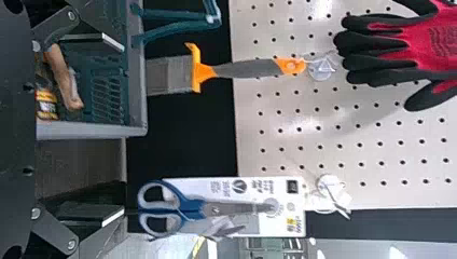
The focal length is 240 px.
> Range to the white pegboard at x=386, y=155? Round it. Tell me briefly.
The depth of the white pegboard at x=386, y=155 is 35 cm.
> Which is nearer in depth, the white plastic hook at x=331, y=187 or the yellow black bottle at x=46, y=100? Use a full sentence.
Between the white plastic hook at x=331, y=187 and the yellow black bottle at x=46, y=100, the one closer to the camera is the yellow black bottle.
